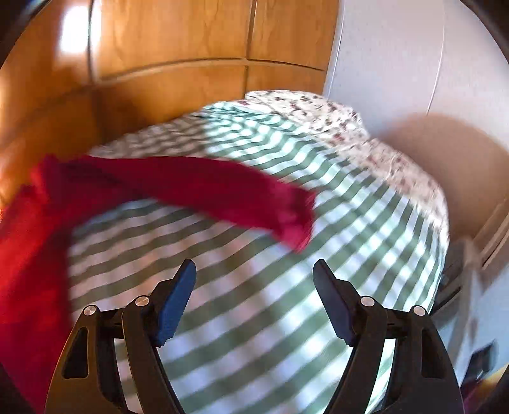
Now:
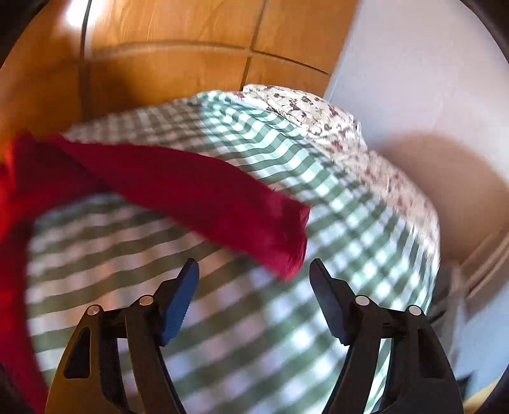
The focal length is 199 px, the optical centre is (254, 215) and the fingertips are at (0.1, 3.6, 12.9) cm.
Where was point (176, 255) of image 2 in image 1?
[206, 242]
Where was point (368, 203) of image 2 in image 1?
[371, 186]
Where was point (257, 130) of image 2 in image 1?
[263, 133]
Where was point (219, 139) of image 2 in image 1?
[231, 145]
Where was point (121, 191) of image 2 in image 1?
[153, 196]
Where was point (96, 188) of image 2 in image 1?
[129, 196]
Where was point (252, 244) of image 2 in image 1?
[267, 226]
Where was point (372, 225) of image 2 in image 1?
[375, 204]
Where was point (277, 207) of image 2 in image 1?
[286, 196]
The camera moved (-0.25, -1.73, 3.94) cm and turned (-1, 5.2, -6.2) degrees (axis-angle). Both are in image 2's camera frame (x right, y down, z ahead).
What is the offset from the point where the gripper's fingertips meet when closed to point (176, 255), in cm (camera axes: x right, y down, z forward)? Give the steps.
Match in image 1: (206, 242)
Lens distortion: too large to triangulate
Depth ≈ 16.1 cm
Right of the camera ≈ -6.8 cm
Down from the camera ≈ 3.5 cm
Offset = (right, down, depth) − fingertips = (-6.8, 3.5, 16.1) − (0.1, 3.6, 12.9) = (-6.9, -0.1, 3.2) cm
Between the fingers? no
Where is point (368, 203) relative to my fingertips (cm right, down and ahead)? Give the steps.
Match in image 1: (371, 186)
Lens distortion: too large to triangulate
Depth ≈ 27.8 cm
Right of the camera ≈ 18.2 cm
Down from the camera ≈ -1.9 cm
Offset = (right, down, depth) − fingertips = (18.2, -1.9, 27.8) − (0.1, 3.6, 12.9) = (18.1, -5.5, 14.9) cm
Between the fingers? no
